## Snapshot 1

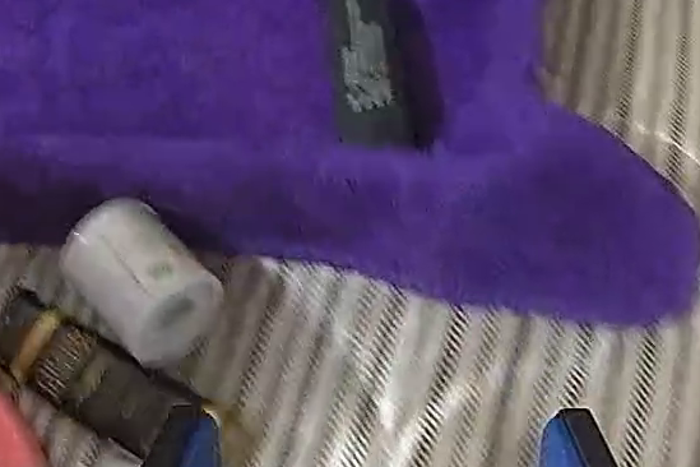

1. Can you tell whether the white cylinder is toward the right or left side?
Left.
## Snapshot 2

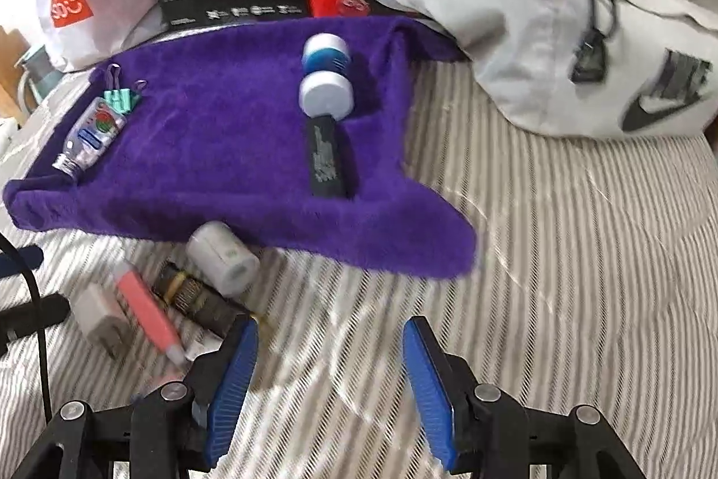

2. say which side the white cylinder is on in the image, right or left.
Left.
